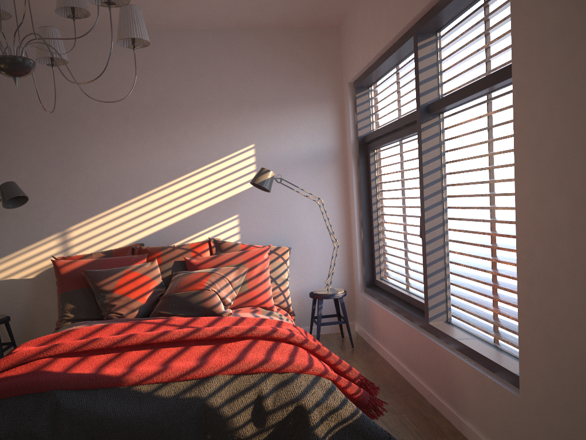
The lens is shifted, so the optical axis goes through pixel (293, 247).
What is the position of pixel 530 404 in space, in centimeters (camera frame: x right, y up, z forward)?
(99, -65, 211)

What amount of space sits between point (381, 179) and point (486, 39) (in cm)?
192

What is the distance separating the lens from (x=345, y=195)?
16.0ft

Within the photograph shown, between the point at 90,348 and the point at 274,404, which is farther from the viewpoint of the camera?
the point at 90,348

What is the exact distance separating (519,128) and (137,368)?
2.14m

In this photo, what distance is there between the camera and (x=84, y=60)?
176 inches

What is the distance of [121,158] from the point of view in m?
4.58

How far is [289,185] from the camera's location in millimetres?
4808

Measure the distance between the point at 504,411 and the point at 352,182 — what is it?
278cm

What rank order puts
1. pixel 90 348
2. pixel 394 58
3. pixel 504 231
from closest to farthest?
pixel 504 231
pixel 90 348
pixel 394 58

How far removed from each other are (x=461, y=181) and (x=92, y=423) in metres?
2.35

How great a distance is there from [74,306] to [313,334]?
7.21ft

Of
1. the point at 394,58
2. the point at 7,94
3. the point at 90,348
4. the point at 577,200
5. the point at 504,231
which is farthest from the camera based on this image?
the point at 7,94

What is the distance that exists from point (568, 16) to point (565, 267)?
86cm

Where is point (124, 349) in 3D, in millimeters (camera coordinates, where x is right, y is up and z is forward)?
(-936, -565, 2815)

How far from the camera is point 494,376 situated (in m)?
2.46

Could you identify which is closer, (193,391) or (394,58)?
(193,391)

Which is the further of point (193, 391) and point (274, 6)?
point (274, 6)

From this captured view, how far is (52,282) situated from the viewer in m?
4.59

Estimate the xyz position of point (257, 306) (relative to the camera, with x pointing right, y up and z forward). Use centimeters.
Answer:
(-28, -46, 400)

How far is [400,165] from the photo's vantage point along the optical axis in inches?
154

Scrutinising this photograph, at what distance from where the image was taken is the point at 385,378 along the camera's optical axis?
3.66 m

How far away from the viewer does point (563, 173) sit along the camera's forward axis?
1796mm
